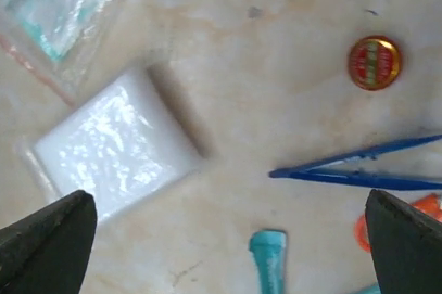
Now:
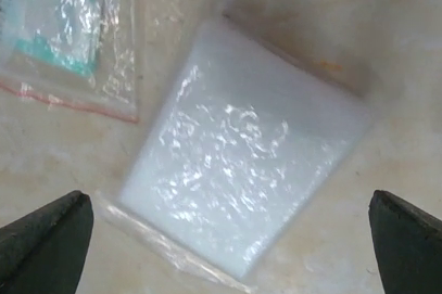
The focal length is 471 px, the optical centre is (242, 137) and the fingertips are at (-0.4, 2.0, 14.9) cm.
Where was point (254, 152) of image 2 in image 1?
[127, 154]
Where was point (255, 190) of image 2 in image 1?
[117, 177]
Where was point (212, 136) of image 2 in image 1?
[107, 133]
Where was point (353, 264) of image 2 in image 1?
[162, 259]
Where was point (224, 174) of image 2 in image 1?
[103, 158]
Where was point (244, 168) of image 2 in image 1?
[116, 160]
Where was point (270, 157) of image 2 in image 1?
[134, 161]
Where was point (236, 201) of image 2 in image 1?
[103, 179]
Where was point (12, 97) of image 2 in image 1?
[2, 50]
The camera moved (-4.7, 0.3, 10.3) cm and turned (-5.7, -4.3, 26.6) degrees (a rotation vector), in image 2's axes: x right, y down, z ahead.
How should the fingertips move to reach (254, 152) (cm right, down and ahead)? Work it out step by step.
Match in image 1: (127, 154)
Lens distortion: small
Without the rotation = (127, 154) rotated by (5.7, 4.3, -26.6) degrees = (172, 150)
Shift in x = 172 - 254 = -82 px
Pixels from centre = 172 - 242 = -70 px
Depth = (focal length * move right - pixels from centre * move ahead) / shift = (471 * (-4.7) - (-70) * 10.3) / (-82) = (-2213.7 - (-721)) / (-82) = -1492.7 / (-82) = 18.2 cm
Right of the camera = (x - centre x) * depth / focal length = (254 - 242) * 18.2 / 471 = 0.5 cm
Down from the camera = (y - centre y) * depth / focal length = (152 - 137) * 18.2 / 471 = 0.6 cm
Offset = (right, down, depth) - fingertips = (0.5, 0.6, 18.2) - (-0.4, 2.0, 14.9) = (0.9, -1.4, 3.3) cm
Would closing now pinch that exact spot? no
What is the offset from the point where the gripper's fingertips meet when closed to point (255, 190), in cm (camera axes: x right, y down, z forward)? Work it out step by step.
Match in image 1: (117, 177)
Lens distortion: small
Without the rotation = (117, 177) rotated by (5.7, 4.3, -26.6) degrees = (174, 174)
Shift in x = 174 - 255 = -81 px
Pixels from centre = 174 - 242 = -68 px
Depth = (focal length * move right - pixels from centre * move ahead) / shift = (471 * (-4.7) - (-68) * 10.3) / (-81) = (-2213.7 - (-700.4)) / (-81) = -1513.3 / (-81) = 18.7 cm
Right of the camera = (x - centre x) * depth / focal length = (255 - 242) * 18.7 / 471 = 0.5 cm
Down from the camera = (y - centre y) * depth / focal length = (190 - 137) * 18.7 / 471 = 2.1 cm
Offset = (right, down, depth) - fingertips = (0.5, 2.1, 18.7) - (-0.4, 2.0, 14.9) = (0.9, 0.1, 3.8) cm
Would closing now pinch that exact spot? no
